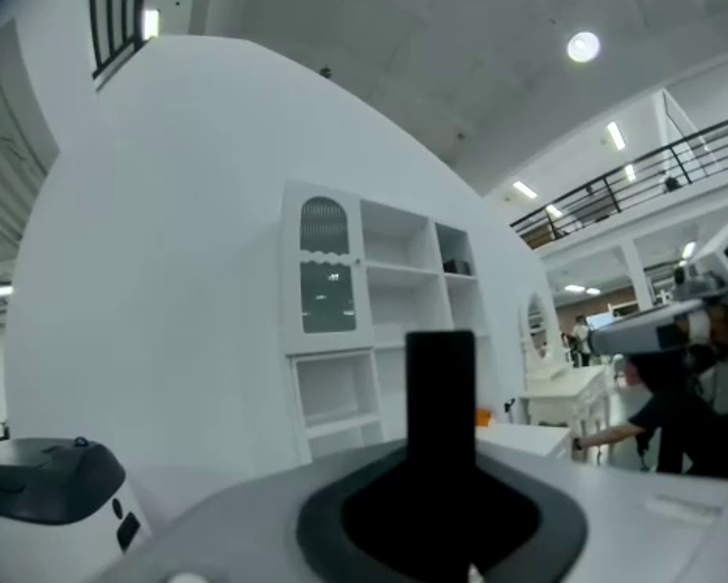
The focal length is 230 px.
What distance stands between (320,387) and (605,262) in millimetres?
5621

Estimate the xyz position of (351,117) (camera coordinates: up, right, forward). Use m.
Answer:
(1.249, -0.139, 1.558)

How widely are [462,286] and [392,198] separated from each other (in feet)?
2.271

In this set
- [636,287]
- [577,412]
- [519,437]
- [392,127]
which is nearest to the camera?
[519,437]

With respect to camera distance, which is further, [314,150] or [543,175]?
[543,175]

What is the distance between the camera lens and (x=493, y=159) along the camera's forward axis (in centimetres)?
399.0

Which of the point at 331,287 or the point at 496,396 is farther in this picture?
the point at 496,396

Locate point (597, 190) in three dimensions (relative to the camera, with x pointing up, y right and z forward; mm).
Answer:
(1932, 3824, 2698)

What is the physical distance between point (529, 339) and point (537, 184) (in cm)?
447.3

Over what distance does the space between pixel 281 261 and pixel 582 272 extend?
226.91 inches

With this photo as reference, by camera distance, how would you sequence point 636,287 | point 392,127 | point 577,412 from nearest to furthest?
point 577,412, point 392,127, point 636,287

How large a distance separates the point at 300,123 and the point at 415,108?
335.9 centimetres

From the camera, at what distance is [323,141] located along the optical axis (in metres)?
1.371

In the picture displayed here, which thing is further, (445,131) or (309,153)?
(445,131)

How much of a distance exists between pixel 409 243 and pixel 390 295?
1.084ft

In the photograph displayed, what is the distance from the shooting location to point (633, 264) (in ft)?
7.168

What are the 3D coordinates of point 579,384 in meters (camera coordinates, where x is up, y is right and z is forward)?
(-0.647, 1.531, 1.162)

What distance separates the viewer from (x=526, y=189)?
4261 mm

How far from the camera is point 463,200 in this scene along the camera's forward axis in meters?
1.802

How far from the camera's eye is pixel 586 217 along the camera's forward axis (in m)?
3.007

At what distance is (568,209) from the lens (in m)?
3.433

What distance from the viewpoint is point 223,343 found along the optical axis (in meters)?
0.868

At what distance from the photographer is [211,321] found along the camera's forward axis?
0.877 m
